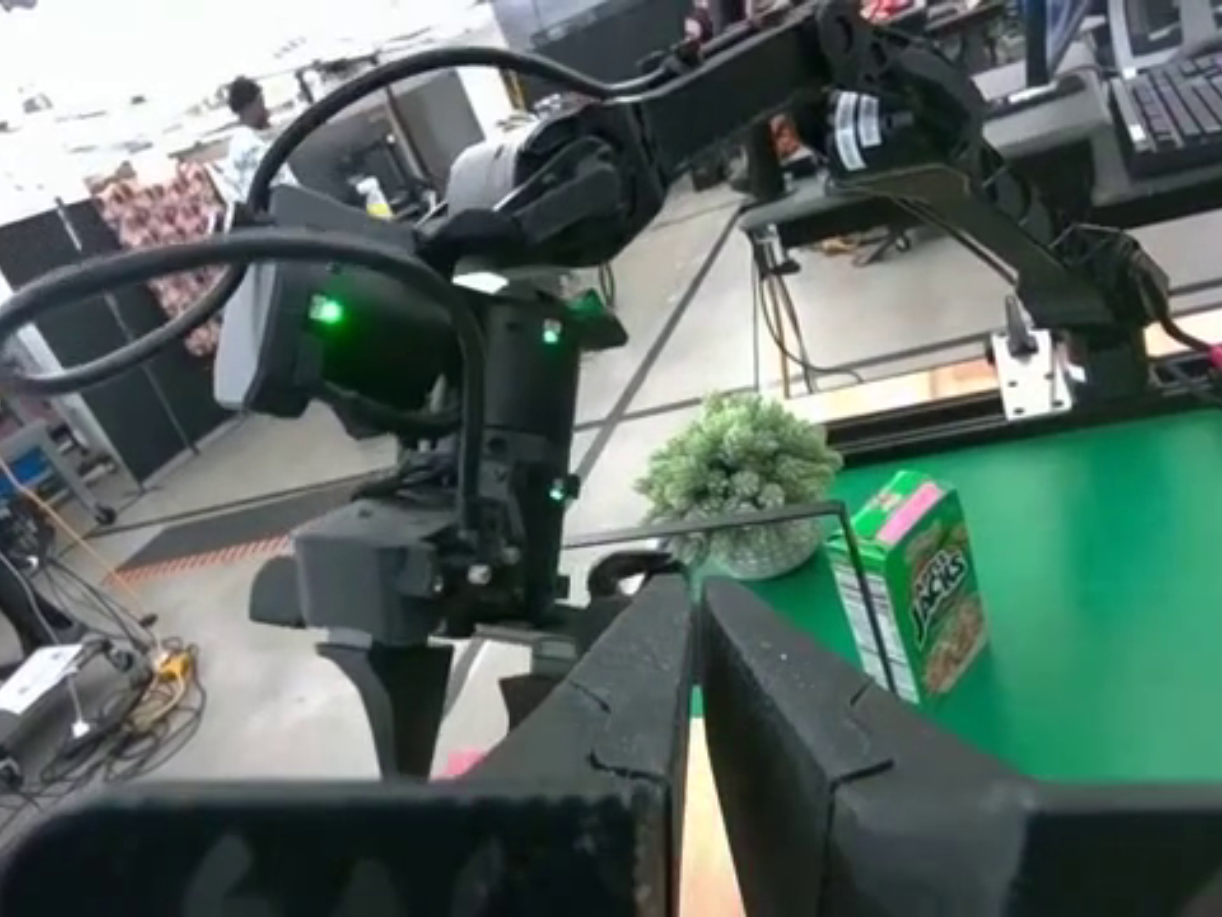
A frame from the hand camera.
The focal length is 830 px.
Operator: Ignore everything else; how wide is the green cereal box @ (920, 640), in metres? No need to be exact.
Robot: About 0.08 metres across.
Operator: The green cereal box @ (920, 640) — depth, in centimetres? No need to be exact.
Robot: Roughly 46 centimetres from the viewpoint.
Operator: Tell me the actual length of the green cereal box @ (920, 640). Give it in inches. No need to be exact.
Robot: 5 inches or so.
